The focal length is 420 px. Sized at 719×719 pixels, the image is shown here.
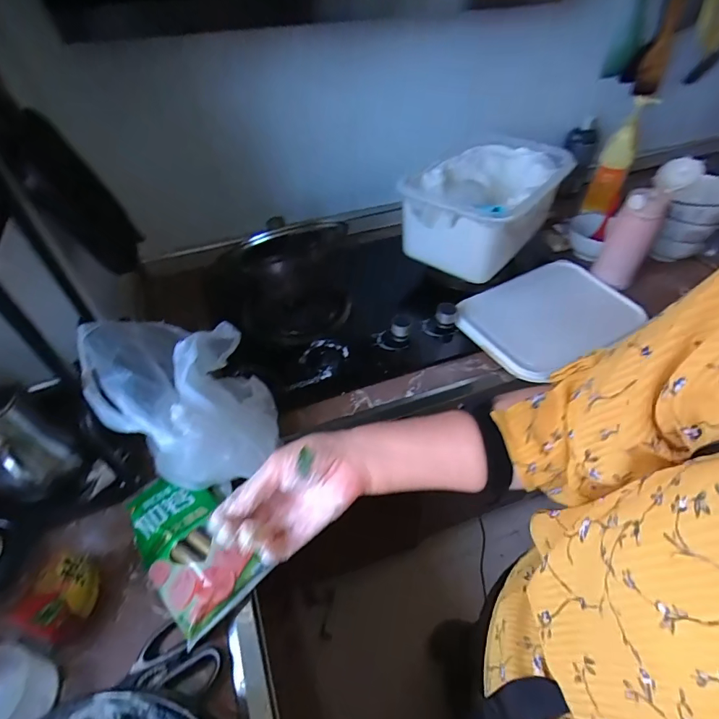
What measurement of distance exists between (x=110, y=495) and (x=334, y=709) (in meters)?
0.87

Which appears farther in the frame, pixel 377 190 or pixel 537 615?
pixel 377 190

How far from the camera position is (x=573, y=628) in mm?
271

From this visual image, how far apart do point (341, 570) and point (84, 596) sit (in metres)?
0.86

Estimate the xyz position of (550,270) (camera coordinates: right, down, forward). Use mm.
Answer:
(388, -181, 842)

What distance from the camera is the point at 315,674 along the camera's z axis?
1072 millimetres

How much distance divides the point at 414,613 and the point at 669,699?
1059 millimetres

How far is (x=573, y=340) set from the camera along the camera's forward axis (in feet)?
2.35

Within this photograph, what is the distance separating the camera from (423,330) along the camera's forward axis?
78.8 centimetres

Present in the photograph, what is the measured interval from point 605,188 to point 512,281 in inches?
13.63

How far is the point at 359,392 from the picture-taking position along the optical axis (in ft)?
2.24

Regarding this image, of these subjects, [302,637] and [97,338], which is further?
[302,637]

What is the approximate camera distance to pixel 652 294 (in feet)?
2.92

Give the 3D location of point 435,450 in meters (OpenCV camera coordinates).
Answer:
(0.062, 0.075, 0.342)

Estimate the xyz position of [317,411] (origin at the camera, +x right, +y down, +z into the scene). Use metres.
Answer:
(-0.066, 0.083, 0.660)

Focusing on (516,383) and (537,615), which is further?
(516,383)

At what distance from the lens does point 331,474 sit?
1.120 ft

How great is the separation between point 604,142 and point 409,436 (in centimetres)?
102.9

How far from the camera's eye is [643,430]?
0.783ft

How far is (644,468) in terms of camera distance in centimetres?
26.7

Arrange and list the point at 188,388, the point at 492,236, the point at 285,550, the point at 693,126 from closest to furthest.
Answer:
the point at 285,550 < the point at 188,388 < the point at 492,236 < the point at 693,126

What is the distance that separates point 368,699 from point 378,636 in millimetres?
133

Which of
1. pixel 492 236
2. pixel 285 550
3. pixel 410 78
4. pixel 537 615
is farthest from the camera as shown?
pixel 410 78
